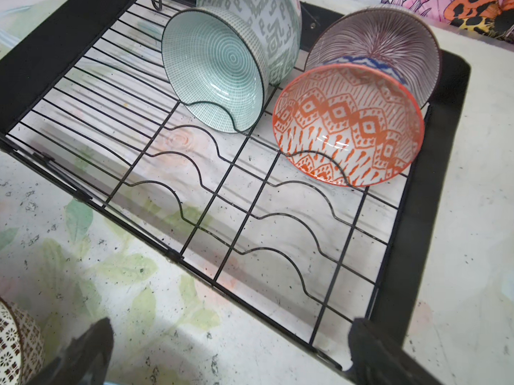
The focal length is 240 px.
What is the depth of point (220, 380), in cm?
20.4
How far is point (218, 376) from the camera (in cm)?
20.5
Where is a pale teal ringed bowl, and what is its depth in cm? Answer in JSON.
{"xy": [214, 75], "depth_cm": 26.4}
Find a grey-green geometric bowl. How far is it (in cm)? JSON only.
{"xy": [270, 7], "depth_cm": 26.1}
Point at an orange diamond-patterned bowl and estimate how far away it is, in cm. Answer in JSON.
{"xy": [349, 127], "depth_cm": 24.2}
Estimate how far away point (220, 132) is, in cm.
28.2
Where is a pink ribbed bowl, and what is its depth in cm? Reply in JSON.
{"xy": [378, 33], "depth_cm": 23.2}
